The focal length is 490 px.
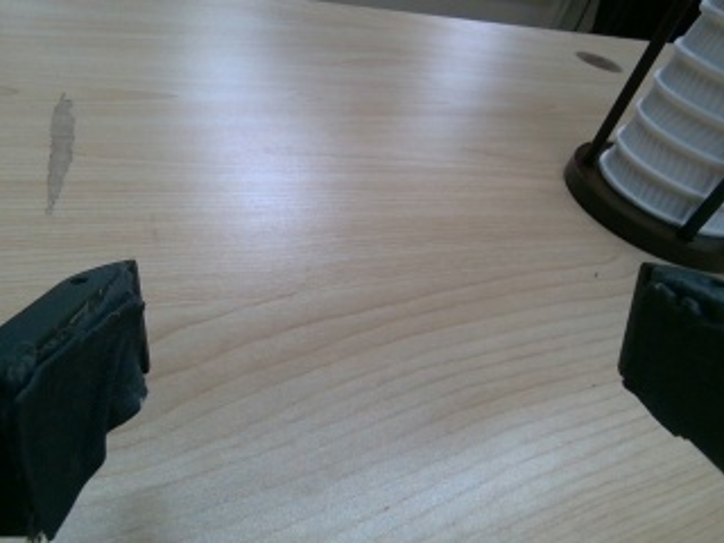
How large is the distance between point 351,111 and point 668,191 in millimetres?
169

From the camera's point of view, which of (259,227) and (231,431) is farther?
(259,227)

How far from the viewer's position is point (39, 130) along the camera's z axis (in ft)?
0.67

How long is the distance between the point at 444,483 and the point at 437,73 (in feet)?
1.03

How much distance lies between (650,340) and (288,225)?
142 mm

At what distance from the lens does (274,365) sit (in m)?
0.15

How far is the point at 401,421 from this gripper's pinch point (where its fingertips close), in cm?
5.0

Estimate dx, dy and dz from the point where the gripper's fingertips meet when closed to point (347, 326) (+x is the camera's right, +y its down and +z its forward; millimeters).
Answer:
(-8, 11, 54)

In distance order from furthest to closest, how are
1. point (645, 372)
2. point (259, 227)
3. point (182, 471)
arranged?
1. point (259, 227)
2. point (182, 471)
3. point (645, 372)

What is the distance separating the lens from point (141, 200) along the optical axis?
187mm

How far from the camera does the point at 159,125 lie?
0.752ft

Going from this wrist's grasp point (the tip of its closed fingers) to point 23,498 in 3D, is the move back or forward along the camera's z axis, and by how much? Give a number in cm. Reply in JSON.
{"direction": "back", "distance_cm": 5.7}

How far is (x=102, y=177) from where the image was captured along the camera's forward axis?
7.54 inches

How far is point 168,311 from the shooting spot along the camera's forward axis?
0.15 meters

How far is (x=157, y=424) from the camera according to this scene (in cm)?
12.6

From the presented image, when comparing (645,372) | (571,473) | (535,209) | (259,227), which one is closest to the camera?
(645,372)

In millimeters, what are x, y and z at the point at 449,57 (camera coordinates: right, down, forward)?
(70, -174, 402)

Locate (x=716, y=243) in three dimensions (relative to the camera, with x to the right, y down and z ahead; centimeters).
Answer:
(17.4, -1.4, 25.2)

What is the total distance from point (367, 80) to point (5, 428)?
31.5cm

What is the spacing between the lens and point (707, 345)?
76 millimetres

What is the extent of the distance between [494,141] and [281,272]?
18.6 centimetres

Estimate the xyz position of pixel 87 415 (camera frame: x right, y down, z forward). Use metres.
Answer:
(-0.040, 0.021, 0.069)

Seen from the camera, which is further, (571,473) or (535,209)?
(535,209)

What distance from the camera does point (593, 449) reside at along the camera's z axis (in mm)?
157

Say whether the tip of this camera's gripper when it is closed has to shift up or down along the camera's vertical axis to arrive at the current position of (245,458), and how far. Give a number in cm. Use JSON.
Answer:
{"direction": "down", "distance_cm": 4.1}

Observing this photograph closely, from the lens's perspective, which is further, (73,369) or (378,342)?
(378,342)

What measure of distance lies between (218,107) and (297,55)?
104 millimetres
